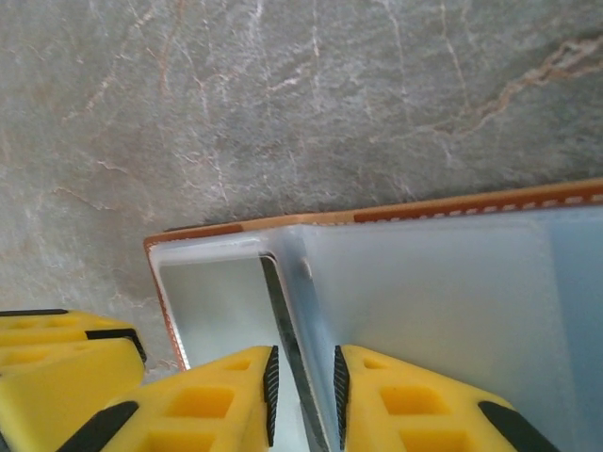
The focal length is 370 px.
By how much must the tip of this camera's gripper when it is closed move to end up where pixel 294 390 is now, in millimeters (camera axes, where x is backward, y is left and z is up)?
(-12, 4, -13)

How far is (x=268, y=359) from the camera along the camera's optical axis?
83 millimetres

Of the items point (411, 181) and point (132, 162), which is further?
point (132, 162)

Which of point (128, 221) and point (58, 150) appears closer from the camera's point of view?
point (128, 221)

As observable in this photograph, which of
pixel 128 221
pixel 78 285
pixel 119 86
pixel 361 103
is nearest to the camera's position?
pixel 361 103

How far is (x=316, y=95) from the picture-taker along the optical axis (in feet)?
0.289

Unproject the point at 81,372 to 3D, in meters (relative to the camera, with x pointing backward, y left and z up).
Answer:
(-0.105, 0.064, -0.043)

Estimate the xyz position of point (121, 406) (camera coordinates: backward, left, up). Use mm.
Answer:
(-62, 31, -31)

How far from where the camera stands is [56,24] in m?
0.151

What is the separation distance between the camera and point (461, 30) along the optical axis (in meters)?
0.066

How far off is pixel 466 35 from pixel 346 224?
4.5cm

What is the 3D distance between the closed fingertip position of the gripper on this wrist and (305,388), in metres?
0.015

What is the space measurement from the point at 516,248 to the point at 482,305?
1.3 centimetres

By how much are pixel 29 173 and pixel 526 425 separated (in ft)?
0.874

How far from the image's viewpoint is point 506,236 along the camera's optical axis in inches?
2.62

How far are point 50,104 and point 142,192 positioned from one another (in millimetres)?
79

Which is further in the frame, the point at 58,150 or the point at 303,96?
the point at 58,150

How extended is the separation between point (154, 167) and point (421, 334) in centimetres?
11.1

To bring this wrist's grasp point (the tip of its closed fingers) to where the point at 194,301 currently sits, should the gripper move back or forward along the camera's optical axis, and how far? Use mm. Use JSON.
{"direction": "forward", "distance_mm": 35}

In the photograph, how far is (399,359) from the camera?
84 millimetres

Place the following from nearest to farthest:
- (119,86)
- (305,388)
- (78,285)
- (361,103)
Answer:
(361,103) → (305,388) → (119,86) → (78,285)

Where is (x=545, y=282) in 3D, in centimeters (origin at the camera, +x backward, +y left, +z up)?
(-6.4, -4.2, -1.1)

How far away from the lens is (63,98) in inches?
6.56

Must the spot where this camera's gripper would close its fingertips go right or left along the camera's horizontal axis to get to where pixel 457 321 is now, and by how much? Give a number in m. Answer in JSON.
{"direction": "right", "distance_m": 0.030}

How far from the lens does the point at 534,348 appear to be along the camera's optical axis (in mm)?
67

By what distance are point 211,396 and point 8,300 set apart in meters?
0.394

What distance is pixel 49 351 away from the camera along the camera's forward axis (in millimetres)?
107
